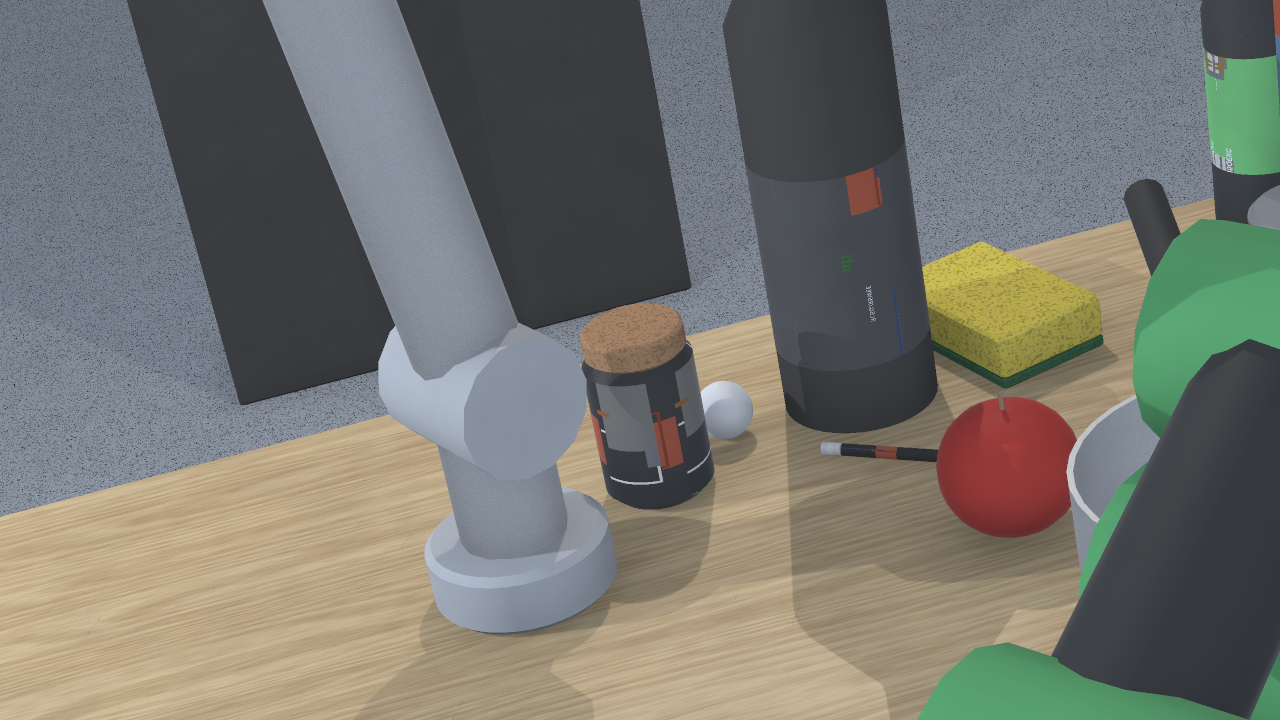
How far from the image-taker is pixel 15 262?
141.31 inches

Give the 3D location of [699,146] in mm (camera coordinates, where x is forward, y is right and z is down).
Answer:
(3533, 83, -299)

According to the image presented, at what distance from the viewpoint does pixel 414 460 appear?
1468mm

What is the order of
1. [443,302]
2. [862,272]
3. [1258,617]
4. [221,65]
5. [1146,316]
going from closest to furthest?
[1258,617] < [1146,316] < [443,302] < [862,272] < [221,65]

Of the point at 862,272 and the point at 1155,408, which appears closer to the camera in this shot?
the point at 1155,408

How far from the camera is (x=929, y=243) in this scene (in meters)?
3.131

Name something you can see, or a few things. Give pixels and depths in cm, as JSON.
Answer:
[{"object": "jar", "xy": [646, 406], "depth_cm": 133.5}]

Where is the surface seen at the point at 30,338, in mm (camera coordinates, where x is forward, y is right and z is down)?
(3347, -809, -29)

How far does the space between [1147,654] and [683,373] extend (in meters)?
0.591

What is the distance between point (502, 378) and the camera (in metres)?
1.226

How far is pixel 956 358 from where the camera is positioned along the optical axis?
1.455 m

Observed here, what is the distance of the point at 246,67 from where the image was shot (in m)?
2.883

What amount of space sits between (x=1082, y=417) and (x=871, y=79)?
223mm

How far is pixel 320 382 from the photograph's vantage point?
3068 mm

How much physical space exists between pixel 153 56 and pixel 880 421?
1646mm

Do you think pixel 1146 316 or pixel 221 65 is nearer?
pixel 1146 316

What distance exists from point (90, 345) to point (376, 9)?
2.240 metres

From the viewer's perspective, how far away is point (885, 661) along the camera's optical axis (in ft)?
3.965
